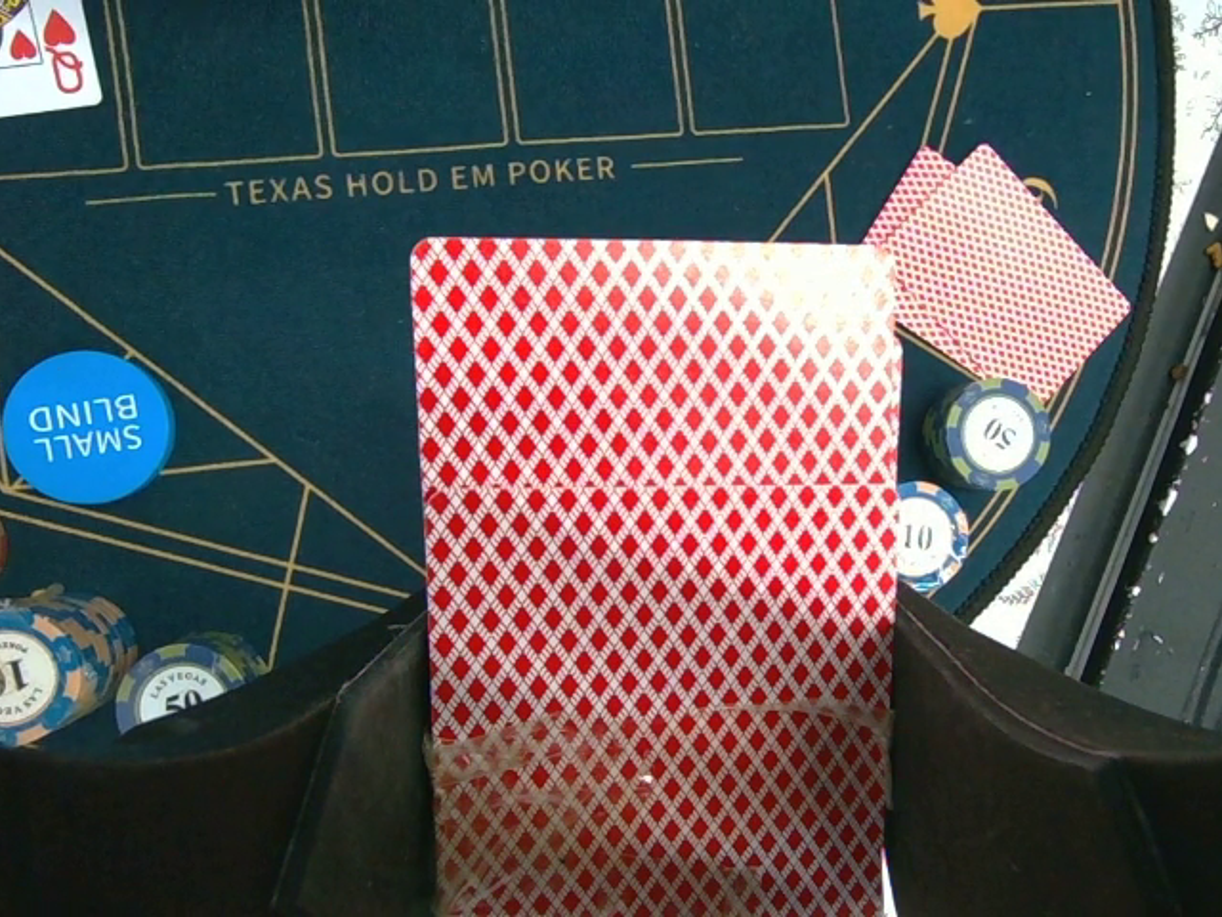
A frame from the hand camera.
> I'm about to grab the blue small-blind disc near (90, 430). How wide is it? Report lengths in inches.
about 2.0 inches
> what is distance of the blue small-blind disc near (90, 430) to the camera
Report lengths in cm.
about 26.5 centimeters
